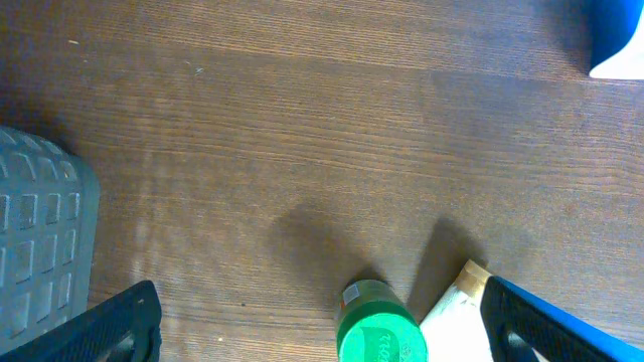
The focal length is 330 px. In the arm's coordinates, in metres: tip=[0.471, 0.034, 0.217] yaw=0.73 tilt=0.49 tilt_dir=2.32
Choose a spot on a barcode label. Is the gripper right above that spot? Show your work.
Barcode label: at (349, 295)
Going straight down, the gripper lands at: (322, 223)
Gap right in the picture: about 0.025 m
Gap up in the picture: about -0.060 m
Picture right, in the arm's axes = (cos(yaw), sin(yaw)) = (cos(0.73), sin(0.73)) = (0.745, 0.667)
Picture up, in the arm's axes = (-sin(yaw), cos(yaw)) = (-0.667, 0.745)
Move = gap right * picture right + gap up * picture up = 0.025 * (0.745, 0.667) + (-0.060) * (-0.667, 0.745) = (0.059, -0.028) m
New position = tip + move = (0.471, 0.034) + (0.059, -0.028) = (0.530, 0.006) m
Distance to move = sqrt(0.059^2 + (-0.028)^2) = 0.065 m
Lined up (within 0.02 m)? 0.065 >= 0.02, so no
